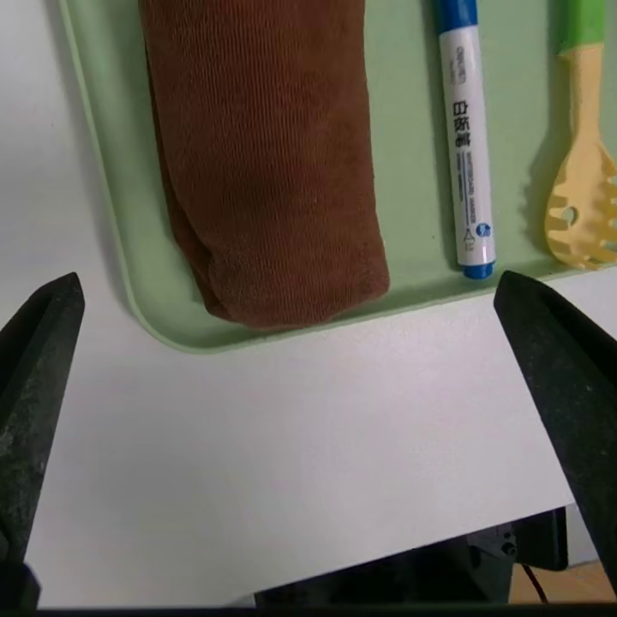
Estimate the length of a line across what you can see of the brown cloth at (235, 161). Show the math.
Actual size ≈ 7.8 cm
Edges: (162, 168), (370, 150)
Size in the image = sqrt((370 - 162)^2 + (168 - 150)^2) = 209 px
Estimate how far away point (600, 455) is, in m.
0.085
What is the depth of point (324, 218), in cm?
19.6
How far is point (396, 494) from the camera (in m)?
0.294
